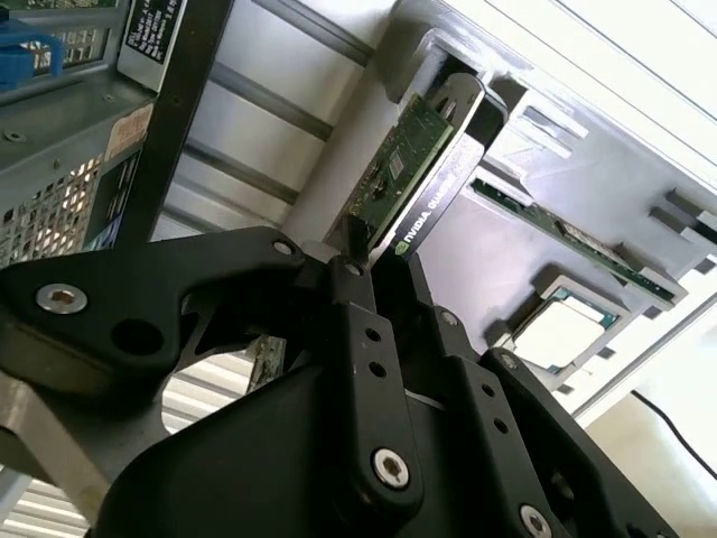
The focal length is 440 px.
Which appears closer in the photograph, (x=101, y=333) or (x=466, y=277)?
(x=101, y=333)

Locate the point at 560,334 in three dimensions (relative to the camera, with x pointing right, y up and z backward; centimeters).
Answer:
(12.0, -3.9, -26.1)

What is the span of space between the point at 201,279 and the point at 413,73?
12.5cm

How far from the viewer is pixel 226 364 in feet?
0.99

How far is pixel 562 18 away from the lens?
0.19 meters

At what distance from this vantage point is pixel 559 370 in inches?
11.09

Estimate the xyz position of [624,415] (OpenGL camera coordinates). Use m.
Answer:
(0.989, -0.545, -1.624)

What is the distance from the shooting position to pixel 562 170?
0.734 ft

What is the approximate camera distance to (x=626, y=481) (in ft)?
0.29

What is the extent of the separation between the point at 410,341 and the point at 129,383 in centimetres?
7.6

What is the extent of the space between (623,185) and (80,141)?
0.24 meters

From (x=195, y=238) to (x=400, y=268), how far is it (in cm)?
6.5

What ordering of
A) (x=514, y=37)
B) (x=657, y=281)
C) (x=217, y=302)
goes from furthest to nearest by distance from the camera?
(x=657, y=281)
(x=514, y=37)
(x=217, y=302)

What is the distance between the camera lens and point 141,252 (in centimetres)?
8.3

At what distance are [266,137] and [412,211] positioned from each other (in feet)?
0.40

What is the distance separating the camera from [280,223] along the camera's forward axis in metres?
0.25

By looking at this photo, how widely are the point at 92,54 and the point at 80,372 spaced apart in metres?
0.15

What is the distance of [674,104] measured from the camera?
0.21 meters

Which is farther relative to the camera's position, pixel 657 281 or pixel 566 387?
pixel 566 387

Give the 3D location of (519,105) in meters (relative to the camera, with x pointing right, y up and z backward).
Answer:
(0.068, 0.068, -0.184)

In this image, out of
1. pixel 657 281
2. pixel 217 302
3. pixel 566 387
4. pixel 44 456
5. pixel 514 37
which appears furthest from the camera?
pixel 566 387

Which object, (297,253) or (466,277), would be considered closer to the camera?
(297,253)

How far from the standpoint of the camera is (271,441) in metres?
0.07
